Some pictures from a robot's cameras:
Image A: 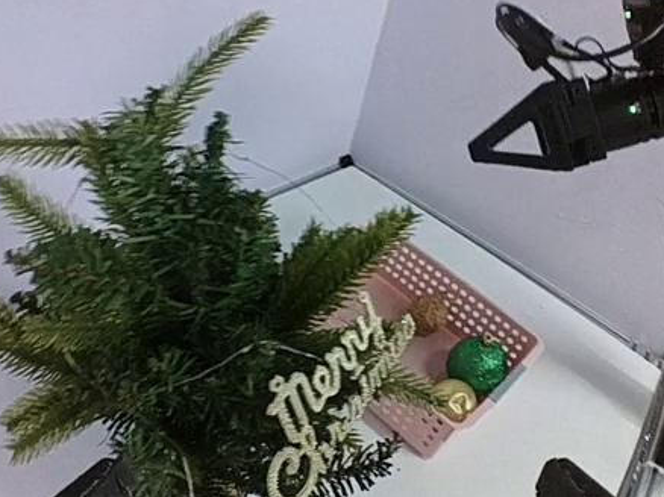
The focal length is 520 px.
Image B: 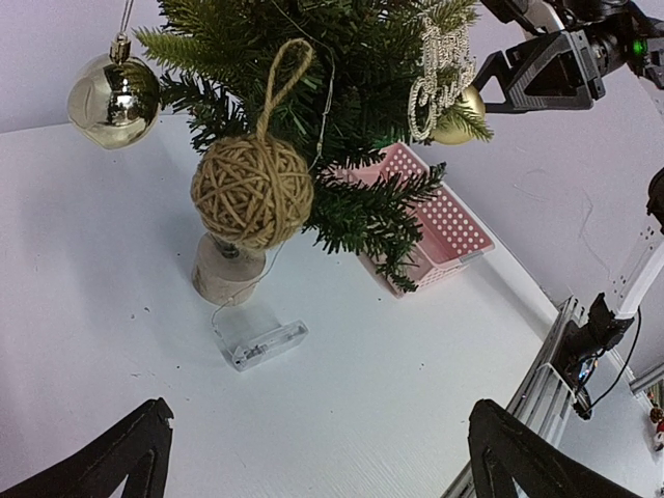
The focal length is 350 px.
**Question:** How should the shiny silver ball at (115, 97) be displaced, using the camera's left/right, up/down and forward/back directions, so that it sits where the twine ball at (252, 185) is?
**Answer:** 81 millimetres right / 53 millimetres down / 14 millimetres back.

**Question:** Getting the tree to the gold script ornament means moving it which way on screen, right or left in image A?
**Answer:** Right.

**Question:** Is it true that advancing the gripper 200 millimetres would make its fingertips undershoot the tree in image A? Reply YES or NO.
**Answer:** NO.

